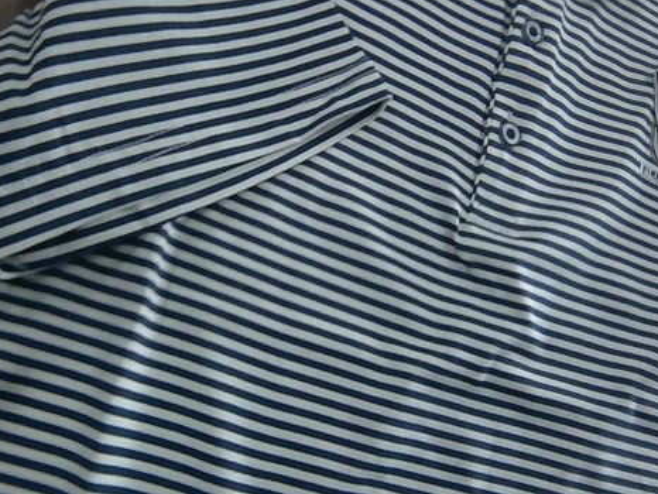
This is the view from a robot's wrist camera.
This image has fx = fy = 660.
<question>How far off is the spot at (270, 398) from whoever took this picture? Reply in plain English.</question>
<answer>The estimated depth of the spot at (270, 398) from the camera is 24.1 centimeters.</answer>
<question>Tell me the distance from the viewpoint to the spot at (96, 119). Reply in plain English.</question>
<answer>The picture puts the spot at (96, 119) at a depth of 22.1 centimeters.</answer>
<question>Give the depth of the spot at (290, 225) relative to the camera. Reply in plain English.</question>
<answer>From the viewpoint of this photo, the spot at (290, 225) is 25.2 centimeters away.</answer>
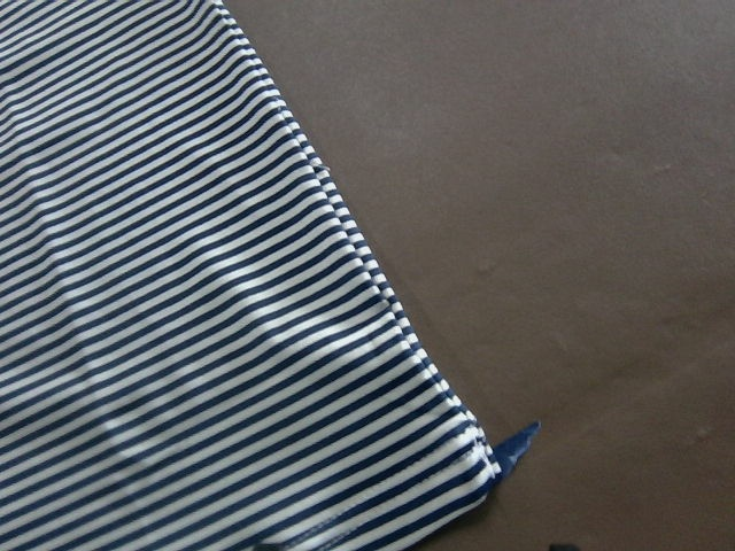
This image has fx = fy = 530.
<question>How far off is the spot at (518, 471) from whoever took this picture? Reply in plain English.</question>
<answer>The estimated depth of the spot at (518, 471) from the camera is 17.2 centimeters.</answer>
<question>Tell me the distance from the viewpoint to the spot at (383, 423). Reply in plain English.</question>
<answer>The picture puts the spot at (383, 423) at a depth of 18.0 centimeters.</answer>
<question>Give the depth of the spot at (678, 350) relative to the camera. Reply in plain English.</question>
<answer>From the viewpoint of this photo, the spot at (678, 350) is 17.3 centimeters away.</answer>
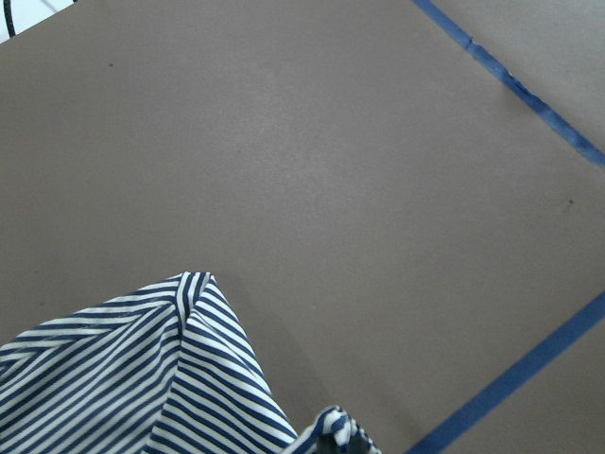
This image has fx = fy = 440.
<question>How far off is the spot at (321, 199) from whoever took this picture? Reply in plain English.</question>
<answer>The estimated depth of the spot at (321, 199) from the camera is 27.2 centimeters.</answer>
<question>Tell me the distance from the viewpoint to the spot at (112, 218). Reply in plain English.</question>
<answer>The picture puts the spot at (112, 218) at a depth of 27.8 centimeters.</answer>
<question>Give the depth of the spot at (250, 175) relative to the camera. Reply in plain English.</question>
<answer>From the viewpoint of this photo, the spot at (250, 175) is 28.2 centimeters away.</answer>
